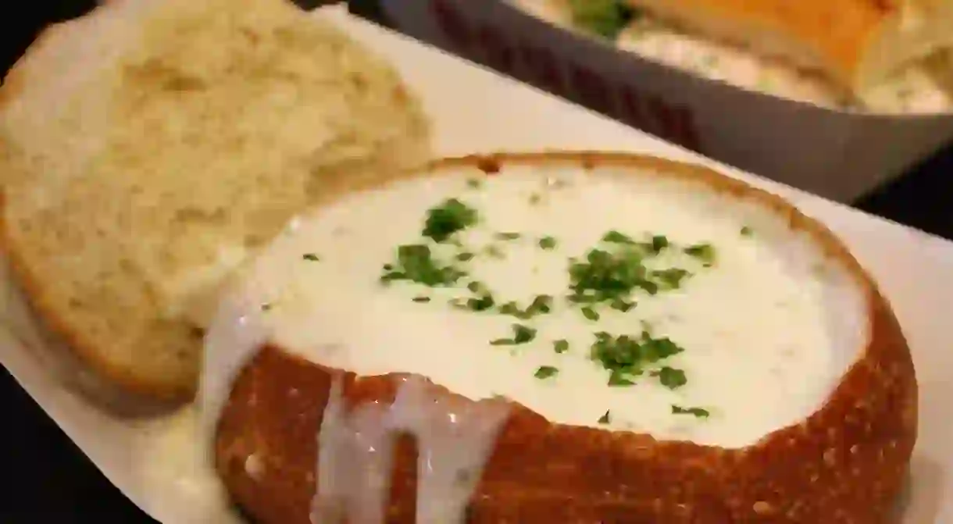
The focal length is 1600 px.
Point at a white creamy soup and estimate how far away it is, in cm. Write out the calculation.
Position in the image: (559, 299)
Endpoints: (245, 280), (865, 323)
Apparent span = √((865 - 245)² + (323 - 280)²) = 621 px
Actual span ≈ 11.5 cm
Distance = focal length · actual span / apparent span = 1600 · 11.5 / 621 = 29.6 cm
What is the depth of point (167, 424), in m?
0.325
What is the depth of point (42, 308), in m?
0.330
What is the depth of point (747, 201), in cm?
32.2
